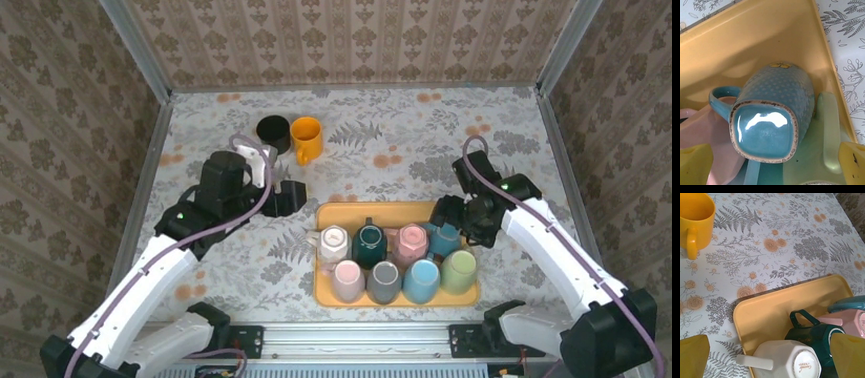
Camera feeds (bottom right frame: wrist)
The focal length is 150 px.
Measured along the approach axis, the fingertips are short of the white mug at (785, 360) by 7 centimeters.
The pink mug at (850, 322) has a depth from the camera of 29 centimeters.
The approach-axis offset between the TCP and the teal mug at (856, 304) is 23 centimeters.
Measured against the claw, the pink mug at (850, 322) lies right.
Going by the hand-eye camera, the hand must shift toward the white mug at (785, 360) down.
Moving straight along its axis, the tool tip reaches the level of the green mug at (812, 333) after 13 centimeters.
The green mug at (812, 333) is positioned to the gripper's right.
